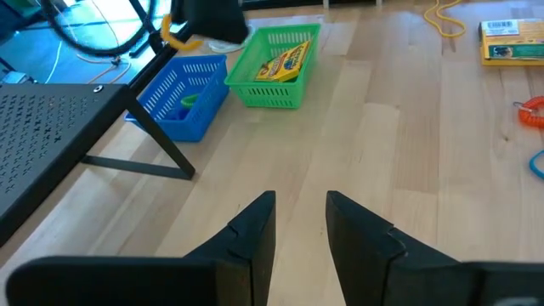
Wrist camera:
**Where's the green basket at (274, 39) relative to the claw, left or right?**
left

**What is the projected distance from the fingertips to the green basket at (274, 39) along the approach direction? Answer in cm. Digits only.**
42.1

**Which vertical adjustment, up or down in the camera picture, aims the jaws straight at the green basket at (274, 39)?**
up

